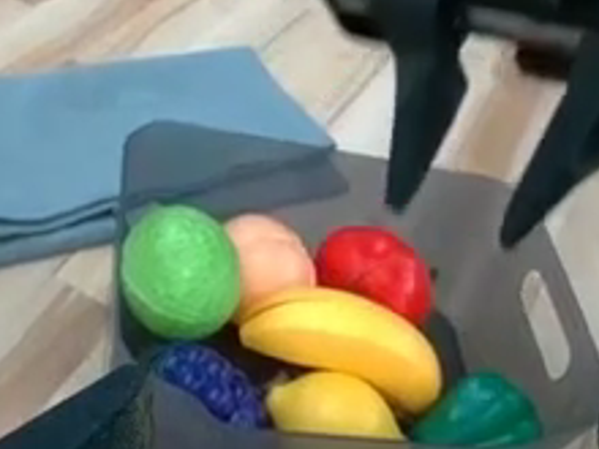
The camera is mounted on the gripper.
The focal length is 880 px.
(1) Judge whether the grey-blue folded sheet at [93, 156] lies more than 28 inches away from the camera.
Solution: No.
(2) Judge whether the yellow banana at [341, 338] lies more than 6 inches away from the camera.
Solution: Yes.
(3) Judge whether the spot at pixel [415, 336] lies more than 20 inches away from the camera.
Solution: No.
